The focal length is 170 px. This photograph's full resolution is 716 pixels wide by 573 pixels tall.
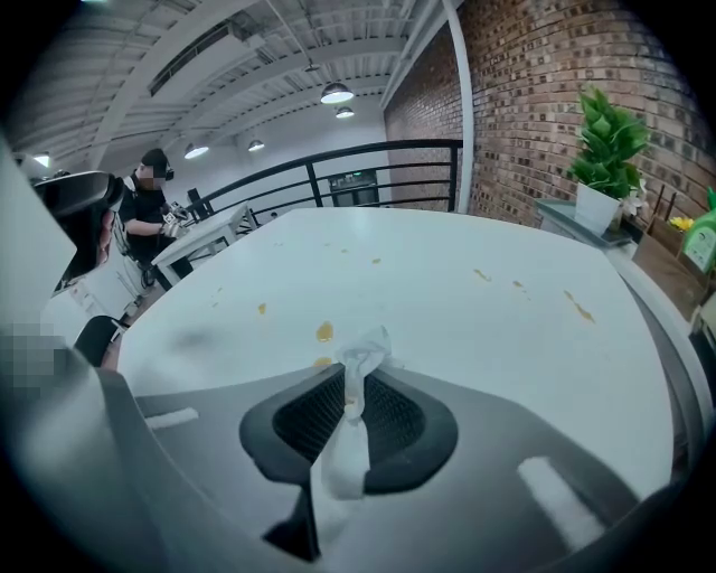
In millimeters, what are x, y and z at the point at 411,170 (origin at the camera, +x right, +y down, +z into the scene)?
(1144, -2177, 3022)

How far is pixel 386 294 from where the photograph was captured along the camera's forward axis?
0.521 feet

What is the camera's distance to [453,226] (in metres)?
0.245

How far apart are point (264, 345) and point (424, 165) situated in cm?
172.3

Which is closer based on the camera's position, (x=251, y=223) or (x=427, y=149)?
(x=251, y=223)

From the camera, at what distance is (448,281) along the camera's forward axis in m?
0.157

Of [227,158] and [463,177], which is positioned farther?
[227,158]

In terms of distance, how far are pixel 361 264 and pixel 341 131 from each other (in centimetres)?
597.5

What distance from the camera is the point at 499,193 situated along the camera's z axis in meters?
0.974

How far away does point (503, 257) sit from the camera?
0.167 m

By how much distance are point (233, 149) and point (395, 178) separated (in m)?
5.223

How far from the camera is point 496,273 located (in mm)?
151

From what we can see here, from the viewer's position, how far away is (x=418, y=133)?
2.118 m

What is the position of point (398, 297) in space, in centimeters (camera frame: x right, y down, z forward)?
(4.1, 1.9, 15.4)

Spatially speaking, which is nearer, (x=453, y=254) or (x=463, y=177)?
(x=453, y=254)

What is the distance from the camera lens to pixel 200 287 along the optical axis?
0.243 m

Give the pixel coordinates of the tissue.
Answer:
(361, 356)

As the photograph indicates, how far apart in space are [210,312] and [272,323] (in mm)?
115
